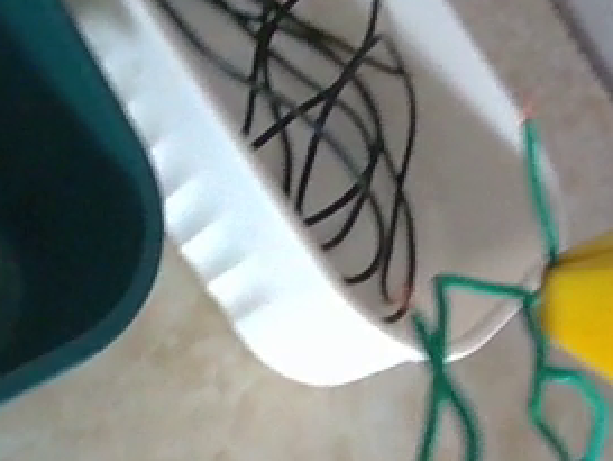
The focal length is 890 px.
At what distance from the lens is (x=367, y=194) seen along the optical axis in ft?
1.257

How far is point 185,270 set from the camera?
12.34 inches

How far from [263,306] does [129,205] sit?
67 millimetres

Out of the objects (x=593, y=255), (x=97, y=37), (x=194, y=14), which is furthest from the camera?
(x=194, y=14)

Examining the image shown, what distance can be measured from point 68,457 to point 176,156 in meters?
0.095

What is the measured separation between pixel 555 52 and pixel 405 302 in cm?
29.2

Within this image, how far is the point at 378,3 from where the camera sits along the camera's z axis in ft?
1.212

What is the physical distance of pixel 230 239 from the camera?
28.5 centimetres

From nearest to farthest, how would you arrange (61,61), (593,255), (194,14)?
(593,255), (61,61), (194,14)

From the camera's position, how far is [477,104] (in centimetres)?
38.9

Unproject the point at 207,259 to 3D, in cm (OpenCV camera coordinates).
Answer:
(-3.2, 1.0, 30.0)

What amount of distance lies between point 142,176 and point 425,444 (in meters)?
0.159

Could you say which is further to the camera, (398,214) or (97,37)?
(398,214)

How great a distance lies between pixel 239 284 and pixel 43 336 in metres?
0.066

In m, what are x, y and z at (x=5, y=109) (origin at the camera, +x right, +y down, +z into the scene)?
(-0.087, -0.035, 0.268)

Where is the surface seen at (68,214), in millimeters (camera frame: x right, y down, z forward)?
(-68, -4, 262)

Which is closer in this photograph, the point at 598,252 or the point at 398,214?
the point at 598,252

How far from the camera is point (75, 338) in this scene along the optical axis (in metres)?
0.208

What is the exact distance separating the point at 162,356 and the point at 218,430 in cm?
3.0

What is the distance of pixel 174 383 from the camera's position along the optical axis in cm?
29.1

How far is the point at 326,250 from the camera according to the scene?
0.360 meters

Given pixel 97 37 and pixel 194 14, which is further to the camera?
pixel 194 14

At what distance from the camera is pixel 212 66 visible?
0.368 meters
